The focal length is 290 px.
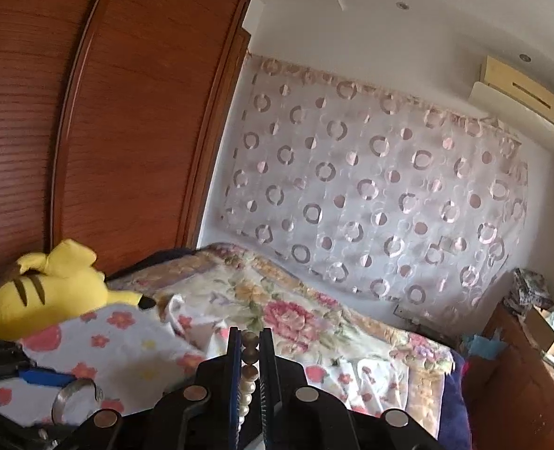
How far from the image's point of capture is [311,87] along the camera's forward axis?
1.988m

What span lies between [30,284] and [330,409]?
803 mm

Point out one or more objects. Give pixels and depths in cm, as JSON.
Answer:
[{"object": "wooden wardrobe", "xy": [18, 137], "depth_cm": 54.3}]

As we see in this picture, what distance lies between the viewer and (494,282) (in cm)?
160.4

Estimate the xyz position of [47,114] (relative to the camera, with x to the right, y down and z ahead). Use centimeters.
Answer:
(-65.9, -36.4, 61.0)

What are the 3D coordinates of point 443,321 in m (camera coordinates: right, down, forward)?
(1.235, 0.650, 1.772)

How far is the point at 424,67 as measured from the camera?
1654 millimetres

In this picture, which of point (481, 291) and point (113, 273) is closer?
point (113, 273)

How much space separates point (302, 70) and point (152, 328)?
2106 millimetres

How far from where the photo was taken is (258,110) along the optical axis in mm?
2163

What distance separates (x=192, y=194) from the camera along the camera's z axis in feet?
4.532

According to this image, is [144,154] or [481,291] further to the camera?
[481,291]

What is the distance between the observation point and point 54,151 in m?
0.679

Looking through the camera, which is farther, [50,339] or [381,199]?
[381,199]

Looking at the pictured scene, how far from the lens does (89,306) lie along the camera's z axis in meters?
0.636

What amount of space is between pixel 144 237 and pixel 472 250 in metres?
1.999

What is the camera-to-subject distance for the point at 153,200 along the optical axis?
1153mm

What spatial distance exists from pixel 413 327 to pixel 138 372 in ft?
6.628
